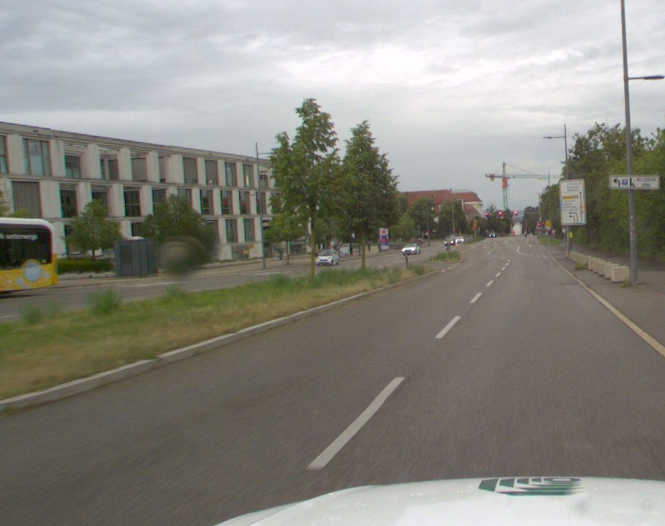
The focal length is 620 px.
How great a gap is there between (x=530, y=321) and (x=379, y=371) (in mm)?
4672

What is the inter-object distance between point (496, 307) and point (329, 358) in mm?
6305

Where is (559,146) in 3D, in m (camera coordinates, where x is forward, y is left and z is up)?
(41.02, -15.80, 8.07)

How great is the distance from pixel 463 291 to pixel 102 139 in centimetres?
6448

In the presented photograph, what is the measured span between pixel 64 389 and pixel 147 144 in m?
77.3

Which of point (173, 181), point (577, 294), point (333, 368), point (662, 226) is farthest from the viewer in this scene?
point (173, 181)

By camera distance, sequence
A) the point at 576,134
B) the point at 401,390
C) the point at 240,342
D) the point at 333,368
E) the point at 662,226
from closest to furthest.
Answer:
1. the point at 401,390
2. the point at 333,368
3. the point at 240,342
4. the point at 662,226
5. the point at 576,134

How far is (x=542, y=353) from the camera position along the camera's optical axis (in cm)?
818

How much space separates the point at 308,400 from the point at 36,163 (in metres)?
68.9

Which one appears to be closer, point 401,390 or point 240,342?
point 401,390

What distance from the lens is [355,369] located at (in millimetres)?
8120

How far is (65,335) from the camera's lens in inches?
473

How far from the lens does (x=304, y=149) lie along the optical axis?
23908 mm

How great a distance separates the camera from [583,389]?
19.8 feet

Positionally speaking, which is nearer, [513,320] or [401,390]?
[401,390]

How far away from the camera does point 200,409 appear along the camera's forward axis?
6.74 meters

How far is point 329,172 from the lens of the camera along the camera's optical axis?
2317 centimetres

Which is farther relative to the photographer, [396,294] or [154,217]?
[154,217]

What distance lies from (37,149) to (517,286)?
60.2m

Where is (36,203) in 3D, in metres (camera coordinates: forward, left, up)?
(69.06, 25.84, 5.72)

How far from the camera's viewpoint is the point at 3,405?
7084 millimetres

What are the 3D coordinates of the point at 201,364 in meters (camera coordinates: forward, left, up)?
(9.21, 1.57, -1.31)

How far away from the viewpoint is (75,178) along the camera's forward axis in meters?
84.4
